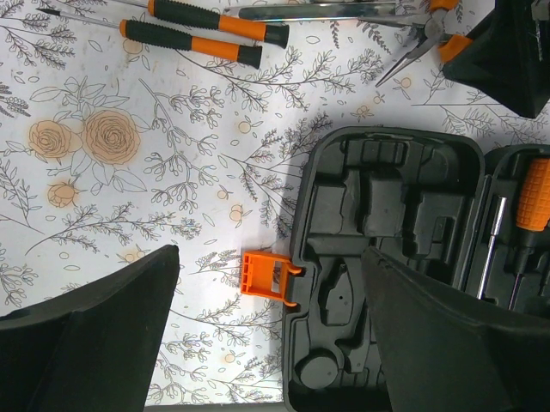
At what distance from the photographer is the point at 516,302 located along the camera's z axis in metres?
0.308

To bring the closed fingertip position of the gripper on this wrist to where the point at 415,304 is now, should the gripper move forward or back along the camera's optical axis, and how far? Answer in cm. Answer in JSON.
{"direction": "back", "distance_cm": 5.6}

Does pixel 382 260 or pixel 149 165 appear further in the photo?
pixel 149 165

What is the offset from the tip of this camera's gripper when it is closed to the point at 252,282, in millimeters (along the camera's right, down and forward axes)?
(-17, 42, 129)

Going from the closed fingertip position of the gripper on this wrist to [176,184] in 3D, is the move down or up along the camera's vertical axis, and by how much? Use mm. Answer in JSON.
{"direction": "up", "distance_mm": 39}

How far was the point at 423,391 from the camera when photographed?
89 mm

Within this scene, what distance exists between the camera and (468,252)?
27.9cm

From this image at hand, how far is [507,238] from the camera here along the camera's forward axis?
297mm

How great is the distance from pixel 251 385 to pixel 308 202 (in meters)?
0.188

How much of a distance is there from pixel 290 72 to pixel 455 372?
0.743 feet

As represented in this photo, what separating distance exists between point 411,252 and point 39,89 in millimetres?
304

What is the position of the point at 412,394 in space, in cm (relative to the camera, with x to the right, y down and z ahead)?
(3.9, 5.3, 9.5)

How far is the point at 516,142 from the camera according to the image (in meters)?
0.295

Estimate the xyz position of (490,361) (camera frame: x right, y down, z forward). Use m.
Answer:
(0.039, 0.028, 0.061)

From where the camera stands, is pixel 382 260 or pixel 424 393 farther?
pixel 382 260

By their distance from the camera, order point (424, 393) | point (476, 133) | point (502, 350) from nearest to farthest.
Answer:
point (502, 350), point (424, 393), point (476, 133)

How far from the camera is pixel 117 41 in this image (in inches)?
8.85

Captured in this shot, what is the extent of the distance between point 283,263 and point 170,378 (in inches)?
5.77

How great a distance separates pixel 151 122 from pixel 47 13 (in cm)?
9.1

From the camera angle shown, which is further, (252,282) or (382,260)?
(252,282)

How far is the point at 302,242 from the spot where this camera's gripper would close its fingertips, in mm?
100

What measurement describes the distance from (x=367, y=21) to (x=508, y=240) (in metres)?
0.226

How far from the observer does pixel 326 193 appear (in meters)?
0.245

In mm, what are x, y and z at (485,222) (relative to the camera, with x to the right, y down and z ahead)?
(181, 11, 288)

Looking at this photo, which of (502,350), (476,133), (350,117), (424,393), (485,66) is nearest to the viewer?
(502,350)

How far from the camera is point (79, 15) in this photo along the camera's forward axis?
21.8 centimetres

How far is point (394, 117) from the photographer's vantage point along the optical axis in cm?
27.1
